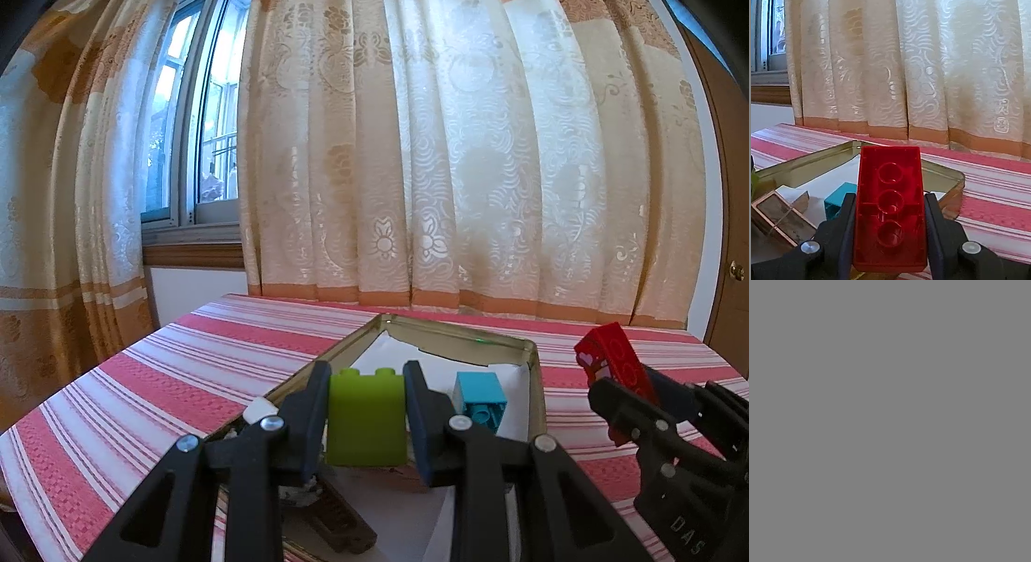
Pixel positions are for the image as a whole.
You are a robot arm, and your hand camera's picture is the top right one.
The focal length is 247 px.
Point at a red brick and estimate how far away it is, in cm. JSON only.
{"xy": [889, 209], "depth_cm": 10.8}
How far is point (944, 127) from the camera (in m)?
0.497
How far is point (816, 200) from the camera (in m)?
0.304
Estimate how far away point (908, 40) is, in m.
0.450
